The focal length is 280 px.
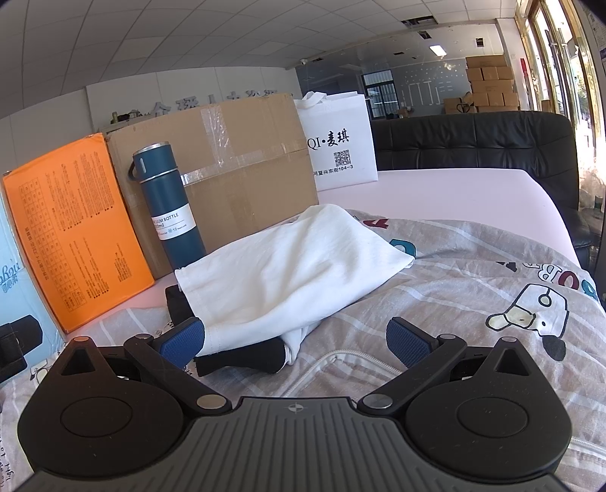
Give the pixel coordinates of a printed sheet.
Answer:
[474, 272]

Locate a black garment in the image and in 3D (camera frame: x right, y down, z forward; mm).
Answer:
(242,360), at (-36, 78, 191)

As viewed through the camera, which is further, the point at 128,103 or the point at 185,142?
the point at 128,103

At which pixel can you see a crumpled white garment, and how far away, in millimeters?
(291,268), 275 millimeters

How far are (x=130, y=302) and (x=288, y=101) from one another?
20.25 inches

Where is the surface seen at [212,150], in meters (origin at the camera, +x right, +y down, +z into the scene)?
(-0.149, -0.189, 0.485)

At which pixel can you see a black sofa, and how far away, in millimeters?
(474, 139), 1242 millimeters

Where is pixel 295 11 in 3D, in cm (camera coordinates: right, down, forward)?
(3.2, -308.1, 264.2)

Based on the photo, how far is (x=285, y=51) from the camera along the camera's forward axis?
422.2 cm

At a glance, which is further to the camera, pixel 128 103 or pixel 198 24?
pixel 128 103

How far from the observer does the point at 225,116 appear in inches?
19.28

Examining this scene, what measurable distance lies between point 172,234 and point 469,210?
19.32 inches

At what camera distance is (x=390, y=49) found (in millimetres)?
4521

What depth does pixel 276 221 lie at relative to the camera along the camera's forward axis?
23.73 inches

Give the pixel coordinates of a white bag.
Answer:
(341, 139)

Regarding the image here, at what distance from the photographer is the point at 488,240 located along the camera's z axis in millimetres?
263

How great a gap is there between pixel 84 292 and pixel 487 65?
13.745 feet

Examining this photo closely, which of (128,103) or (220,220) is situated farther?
(128,103)

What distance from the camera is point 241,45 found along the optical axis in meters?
3.459

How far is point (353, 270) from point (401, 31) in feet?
17.914

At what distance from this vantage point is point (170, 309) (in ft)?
0.985

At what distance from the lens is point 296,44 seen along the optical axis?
154.27 inches
